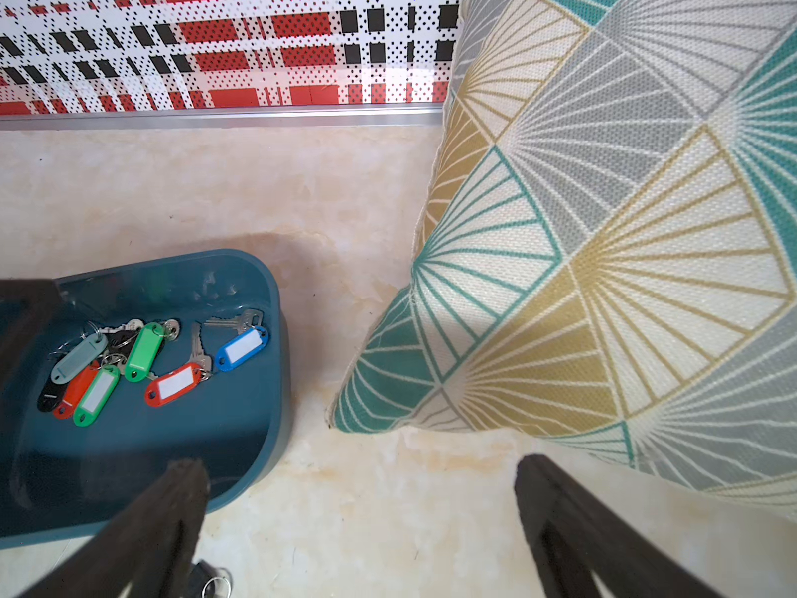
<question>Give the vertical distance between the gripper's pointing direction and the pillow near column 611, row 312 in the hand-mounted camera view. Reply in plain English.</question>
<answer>I'd say 1.9 cm up.</answer>
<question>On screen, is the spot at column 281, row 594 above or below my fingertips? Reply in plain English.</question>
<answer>In the image, the spot at column 281, row 594 is below the fingertips.</answer>
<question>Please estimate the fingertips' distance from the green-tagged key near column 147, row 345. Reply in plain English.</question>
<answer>Looks like 27.0 cm.</answer>
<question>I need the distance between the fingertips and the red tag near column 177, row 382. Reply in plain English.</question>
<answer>The red tag near column 177, row 382 is 23.9 cm away.</answer>
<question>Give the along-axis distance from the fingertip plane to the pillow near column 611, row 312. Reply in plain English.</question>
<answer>It's 6.0 cm.</answer>
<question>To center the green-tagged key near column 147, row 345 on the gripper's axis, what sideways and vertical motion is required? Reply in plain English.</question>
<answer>It's 18.6 cm left and 8.0 cm down in the gripper's frame.</answer>
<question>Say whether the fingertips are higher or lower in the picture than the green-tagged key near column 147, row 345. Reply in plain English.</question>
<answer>In the picture, the fingertips appear lower than the green-tagged key near column 147, row 345.</answer>
